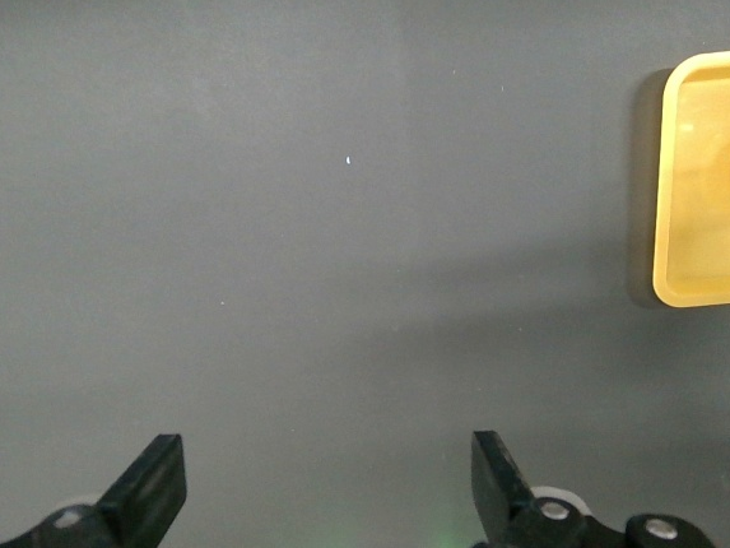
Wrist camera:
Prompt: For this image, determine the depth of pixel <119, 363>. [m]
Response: around 0.594 m

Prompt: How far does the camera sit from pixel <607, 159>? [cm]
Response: around 54.0 cm

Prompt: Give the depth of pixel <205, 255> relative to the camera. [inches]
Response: around 22.2 in

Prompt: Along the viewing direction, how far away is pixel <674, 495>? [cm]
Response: around 64.2 cm

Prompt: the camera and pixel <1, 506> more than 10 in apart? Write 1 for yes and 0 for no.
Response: 1

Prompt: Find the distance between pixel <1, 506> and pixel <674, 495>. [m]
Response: around 0.886 m

